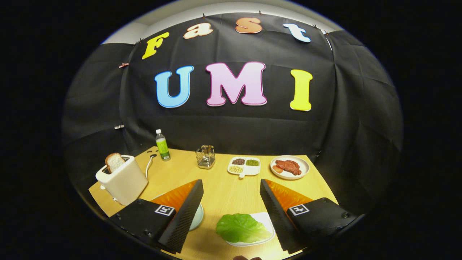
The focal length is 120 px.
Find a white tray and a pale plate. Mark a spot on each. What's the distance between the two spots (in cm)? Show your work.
White tray: at (251, 170), depth: about 52.4 cm
Pale plate: at (286, 175), depth: about 45.8 cm
Difference in the image plane: about 15.2 cm
Depth difference = 52.4 - 45.8 = 6.6 cm
Straight-line distance = sqrt(difference in the image plane^2 + depth difference^2) = sqrt(15.2^2 + 6.6^2) = 16.6 cm
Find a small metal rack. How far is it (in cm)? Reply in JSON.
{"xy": [206, 152], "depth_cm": 53.9}
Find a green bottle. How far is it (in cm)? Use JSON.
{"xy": [161, 142], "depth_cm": 59.9}
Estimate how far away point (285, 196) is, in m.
0.09
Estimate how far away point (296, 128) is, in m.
0.70
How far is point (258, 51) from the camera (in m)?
0.55
